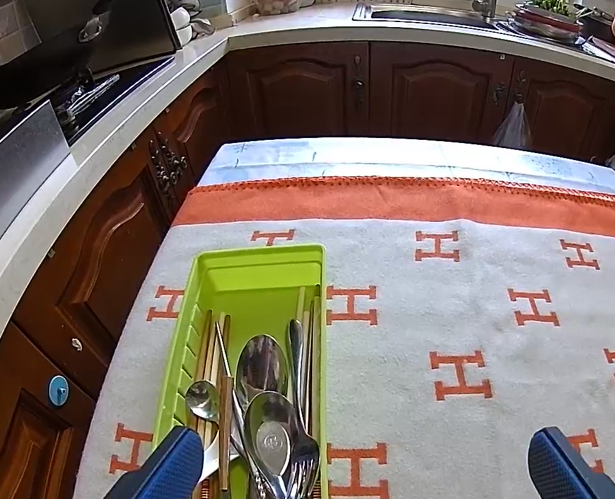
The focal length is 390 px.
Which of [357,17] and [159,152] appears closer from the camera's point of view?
[159,152]

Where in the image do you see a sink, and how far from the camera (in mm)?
[427, 14], 1043 mm

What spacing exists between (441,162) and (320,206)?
0.644ft

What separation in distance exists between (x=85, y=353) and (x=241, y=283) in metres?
0.27

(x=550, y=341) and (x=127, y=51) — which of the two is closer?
(x=550, y=341)

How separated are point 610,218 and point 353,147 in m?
0.38

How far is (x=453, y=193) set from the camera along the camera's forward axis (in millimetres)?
445

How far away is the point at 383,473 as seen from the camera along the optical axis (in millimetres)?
228

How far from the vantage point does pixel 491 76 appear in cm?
84.1

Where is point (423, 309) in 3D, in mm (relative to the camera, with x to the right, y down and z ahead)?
(102, 51, 328)

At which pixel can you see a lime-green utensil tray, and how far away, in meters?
(263,273), 0.353 meters

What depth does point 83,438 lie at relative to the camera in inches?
16.02

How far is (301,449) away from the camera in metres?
0.23

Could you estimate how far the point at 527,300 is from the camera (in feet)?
1.06

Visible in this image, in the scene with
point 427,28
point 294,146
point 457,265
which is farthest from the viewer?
point 427,28

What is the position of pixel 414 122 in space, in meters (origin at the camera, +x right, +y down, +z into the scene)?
(0.271, -0.346, 0.968)

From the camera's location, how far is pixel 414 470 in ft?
0.74

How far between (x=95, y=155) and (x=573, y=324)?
0.58m

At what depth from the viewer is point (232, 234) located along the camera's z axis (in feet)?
1.40

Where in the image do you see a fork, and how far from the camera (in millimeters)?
[304,471], 217 millimeters
